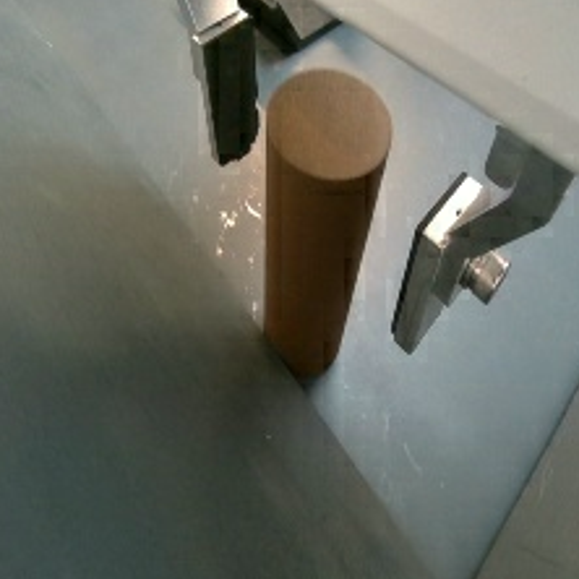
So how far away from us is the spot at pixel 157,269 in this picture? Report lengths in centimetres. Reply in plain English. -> The z-distance from the camera to the spot at pixel 157,269 is 17.4 centimetres.
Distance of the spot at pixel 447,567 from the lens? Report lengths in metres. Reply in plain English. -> The estimated depth of the spot at pixel 447,567 from the camera is 0.166 metres.
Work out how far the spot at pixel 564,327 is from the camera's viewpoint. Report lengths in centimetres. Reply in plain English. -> The camera sees the spot at pixel 564,327 at a depth of 21.9 centimetres.
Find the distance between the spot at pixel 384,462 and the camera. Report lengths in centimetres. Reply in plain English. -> The z-distance from the camera to the spot at pixel 384,462 is 18.4 centimetres.
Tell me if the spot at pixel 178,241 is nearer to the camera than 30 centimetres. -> yes
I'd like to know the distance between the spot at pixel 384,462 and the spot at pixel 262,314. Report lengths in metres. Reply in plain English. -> Measured in 3D, the distance from the spot at pixel 384,462 to the spot at pixel 262,314 is 0.082 metres.
